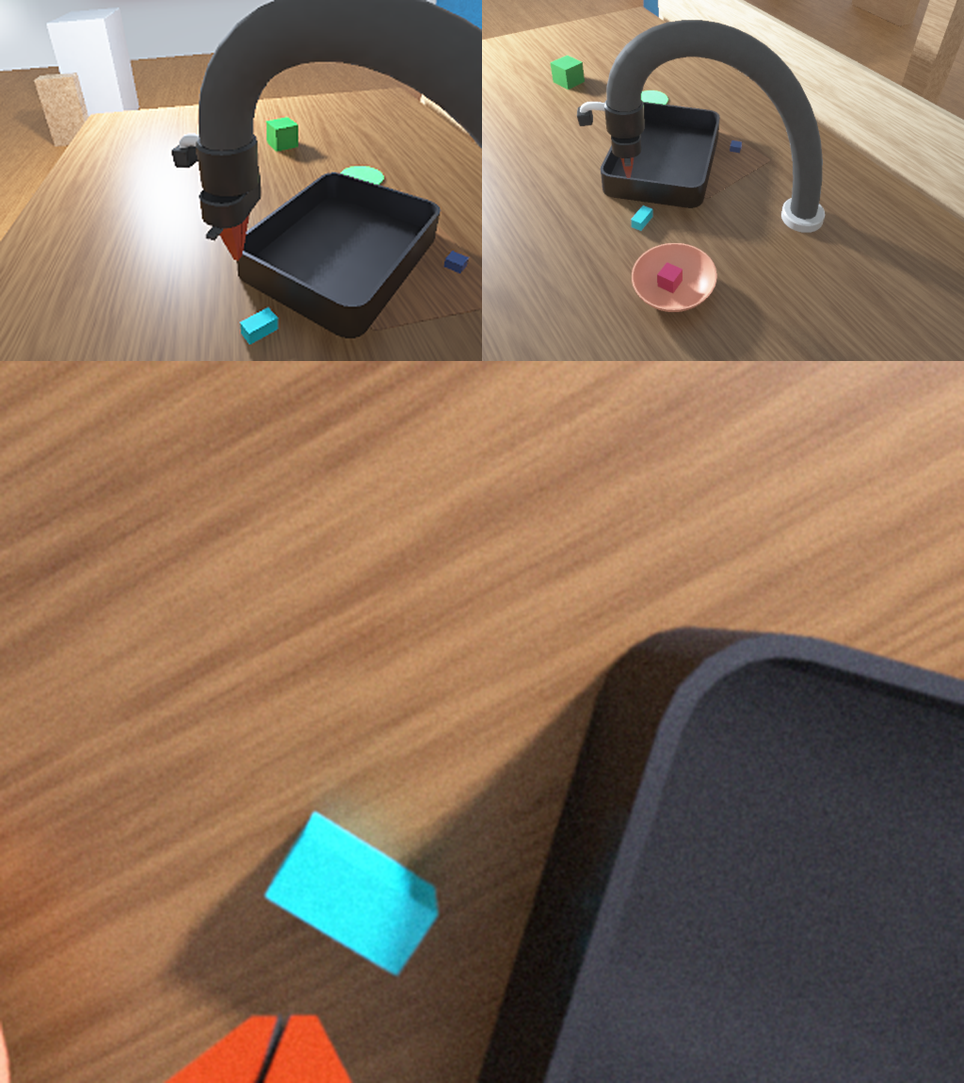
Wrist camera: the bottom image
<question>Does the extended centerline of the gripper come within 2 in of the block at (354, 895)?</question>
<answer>Yes.</answer>
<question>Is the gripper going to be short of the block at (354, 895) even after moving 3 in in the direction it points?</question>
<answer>Yes.</answer>
